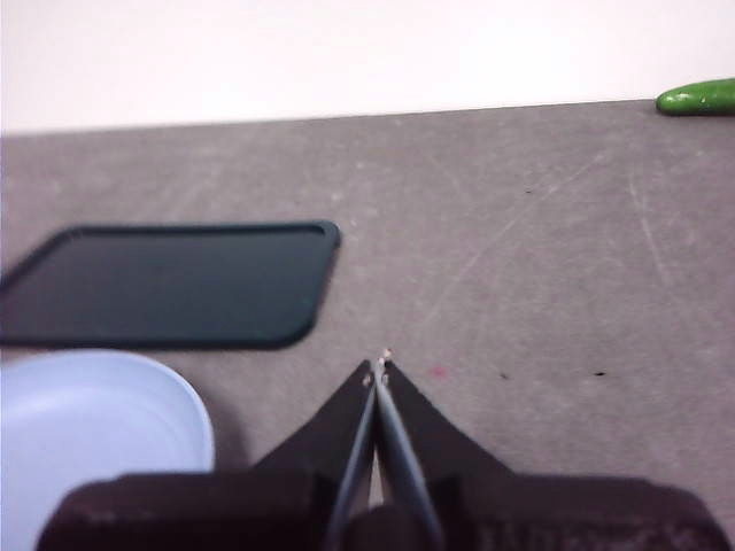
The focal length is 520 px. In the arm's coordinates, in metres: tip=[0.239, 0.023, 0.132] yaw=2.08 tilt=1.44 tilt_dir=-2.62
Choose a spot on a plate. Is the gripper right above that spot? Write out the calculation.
Plate: at (93, 436)
Going straight down, the gripper lands: below the image
Offset right in the image ~ -0.163 m
Offset up in the image ~ 0.113 m
Image right, in the arm's axes = (cos(yaw), sin(yaw)) = (cos(2.08), sin(2.08)) = (-0.487, 0.873)
Image up, in the arm's axes = (-sin(yaw), cos(yaw)) = (-0.873, -0.487)
Move = offset right * image right + offset up * image up = -0.163 * (-0.487, 0.873) + 0.113 * (-0.873, -0.487) = (-0.019, -0.197) m
New position = tip + move = (0.239, 0.023) + (-0.019, -0.197) = (0.220, -0.174) m
Length of the move = sqrt((-0.019)**2 + (-0.197)**2) = 0.198 m
Lined up (within 0.02 m)? 0.198 >= 0.02, so no
